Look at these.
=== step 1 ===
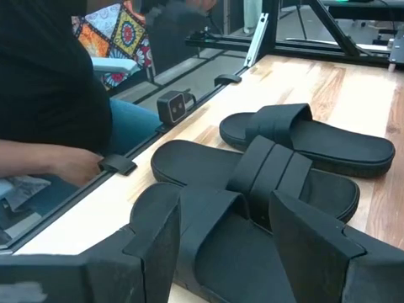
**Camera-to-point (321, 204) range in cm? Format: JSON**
{"value_cm": 28.7}

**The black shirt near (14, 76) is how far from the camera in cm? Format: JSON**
{"value_cm": 45.1}

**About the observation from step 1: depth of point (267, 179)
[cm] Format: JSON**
{"value_cm": 28.1}

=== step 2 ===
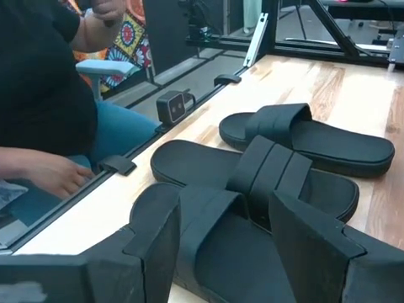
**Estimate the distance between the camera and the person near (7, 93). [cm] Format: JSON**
{"value_cm": 48.7}

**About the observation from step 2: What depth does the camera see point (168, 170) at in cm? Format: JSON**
{"value_cm": 35.0}

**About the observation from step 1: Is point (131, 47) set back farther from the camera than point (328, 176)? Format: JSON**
{"value": true}

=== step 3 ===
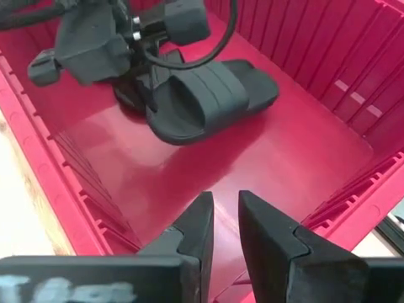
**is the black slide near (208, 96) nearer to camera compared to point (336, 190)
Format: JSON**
{"value": true}

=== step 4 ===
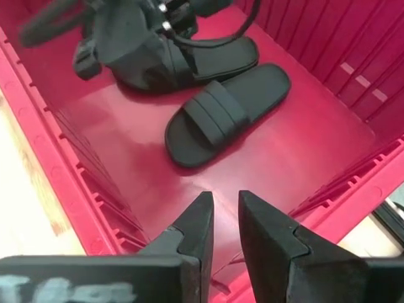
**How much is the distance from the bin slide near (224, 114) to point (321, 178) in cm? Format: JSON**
{"value_cm": 17.9}

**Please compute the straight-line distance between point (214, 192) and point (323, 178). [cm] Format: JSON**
{"value_cm": 16.9}

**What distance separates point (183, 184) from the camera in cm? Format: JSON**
{"value_cm": 40.5}

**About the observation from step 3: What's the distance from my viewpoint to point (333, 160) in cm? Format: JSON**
{"value_cm": 44.5}

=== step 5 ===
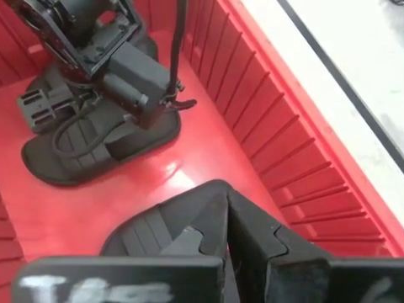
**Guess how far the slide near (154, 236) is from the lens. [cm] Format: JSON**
{"value_cm": 38.3}

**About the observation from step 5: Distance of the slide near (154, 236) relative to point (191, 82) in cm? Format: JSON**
{"value_cm": 29.9}

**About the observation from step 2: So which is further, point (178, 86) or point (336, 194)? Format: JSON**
{"value": "point (178, 86)"}

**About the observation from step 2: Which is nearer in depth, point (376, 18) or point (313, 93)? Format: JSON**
{"value": "point (313, 93)"}

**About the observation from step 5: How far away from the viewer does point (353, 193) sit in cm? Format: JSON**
{"value_cm": 29.8}

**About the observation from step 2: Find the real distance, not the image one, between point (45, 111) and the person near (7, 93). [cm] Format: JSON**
{"value_cm": 7.8}

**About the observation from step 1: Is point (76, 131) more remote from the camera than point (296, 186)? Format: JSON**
{"value": true}

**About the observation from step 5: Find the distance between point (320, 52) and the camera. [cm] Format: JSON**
{"value_cm": 181.2}

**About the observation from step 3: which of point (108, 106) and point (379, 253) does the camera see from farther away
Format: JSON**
{"value": "point (108, 106)"}

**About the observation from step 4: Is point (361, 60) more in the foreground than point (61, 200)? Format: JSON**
{"value": false}

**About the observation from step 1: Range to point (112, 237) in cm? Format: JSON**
{"value_cm": 6.7}

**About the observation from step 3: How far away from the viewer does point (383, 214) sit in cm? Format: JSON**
{"value_cm": 20.4}

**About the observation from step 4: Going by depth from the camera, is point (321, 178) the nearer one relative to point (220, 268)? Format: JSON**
{"value": false}

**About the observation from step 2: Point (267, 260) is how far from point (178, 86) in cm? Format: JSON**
{"value_cm": 268.7}

